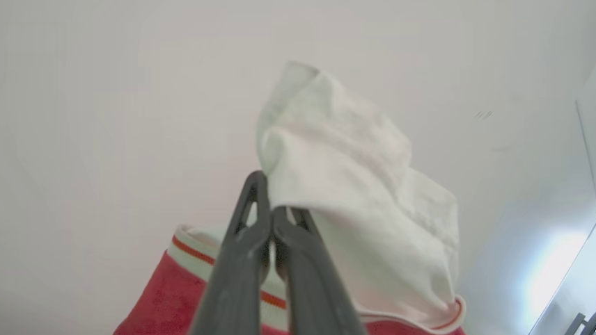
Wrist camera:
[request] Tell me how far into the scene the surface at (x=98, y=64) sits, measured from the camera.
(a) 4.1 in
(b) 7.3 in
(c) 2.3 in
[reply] b
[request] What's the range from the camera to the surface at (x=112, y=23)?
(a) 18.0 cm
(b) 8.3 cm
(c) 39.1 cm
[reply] a
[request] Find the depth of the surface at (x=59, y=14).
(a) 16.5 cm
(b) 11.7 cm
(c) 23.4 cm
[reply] a
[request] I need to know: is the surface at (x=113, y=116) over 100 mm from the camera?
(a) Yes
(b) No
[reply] a
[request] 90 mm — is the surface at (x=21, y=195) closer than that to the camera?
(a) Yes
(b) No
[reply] b
